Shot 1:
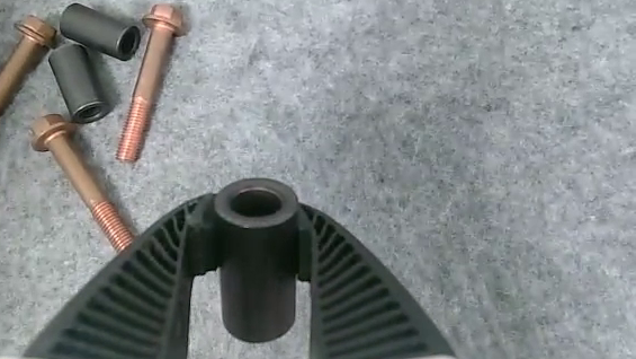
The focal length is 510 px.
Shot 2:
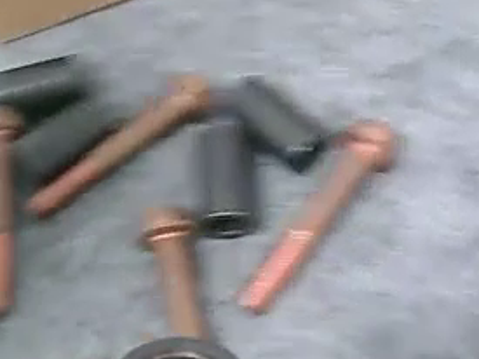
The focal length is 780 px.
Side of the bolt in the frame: right.
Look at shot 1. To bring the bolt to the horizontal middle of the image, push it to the right.
